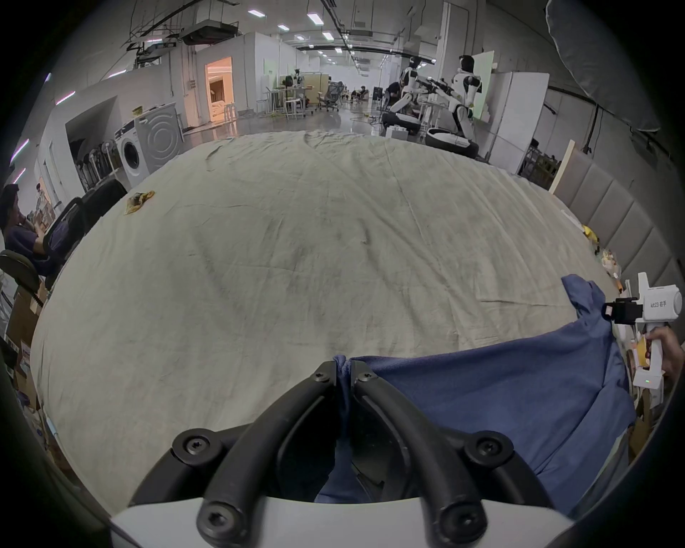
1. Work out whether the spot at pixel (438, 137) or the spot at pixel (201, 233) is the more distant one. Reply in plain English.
Seen from the camera, of the spot at pixel (438, 137) and the spot at pixel (201, 233) the further one is the spot at pixel (438, 137).
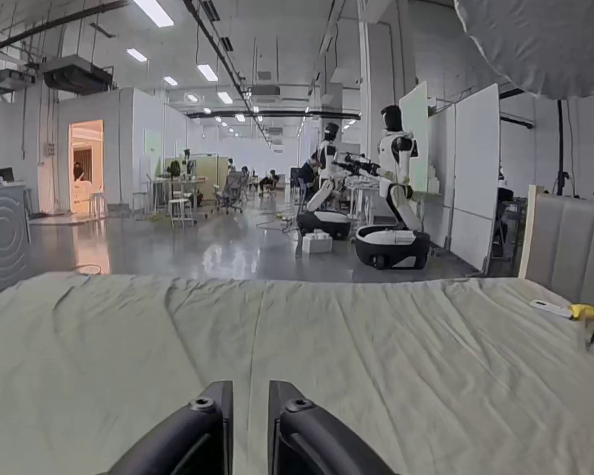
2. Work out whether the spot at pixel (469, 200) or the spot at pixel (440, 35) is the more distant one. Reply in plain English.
Seen from the camera, of the spot at pixel (469, 200) and the spot at pixel (440, 35) the further one is the spot at pixel (440, 35).
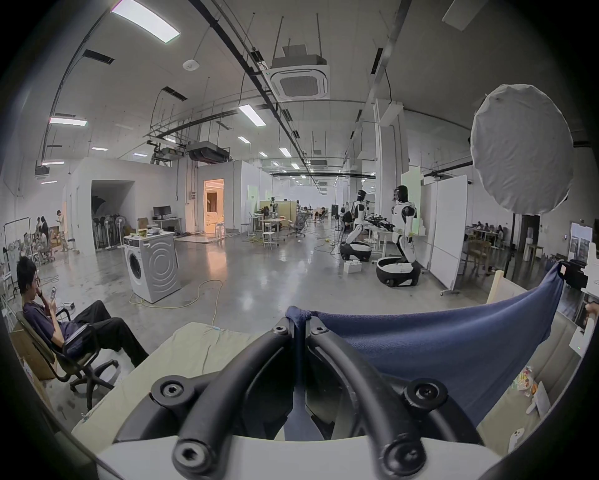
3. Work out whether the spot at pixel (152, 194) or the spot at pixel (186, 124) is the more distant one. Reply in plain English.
Seen from the camera, of the spot at pixel (152, 194) and the spot at pixel (186, 124) the further one is the spot at pixel (152, 194).
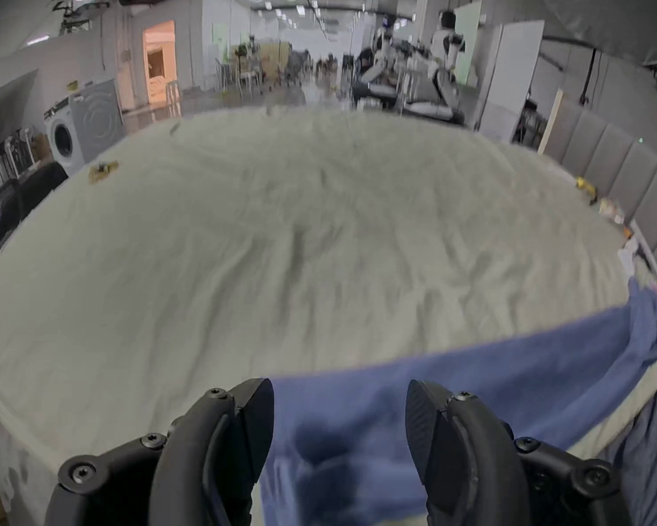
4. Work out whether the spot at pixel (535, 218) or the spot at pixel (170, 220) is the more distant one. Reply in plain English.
Seen from the camera, of the spot at pixel (535, 218) and the spot at pixel (170, 220) the further one is the spot at pixel (535, 218).
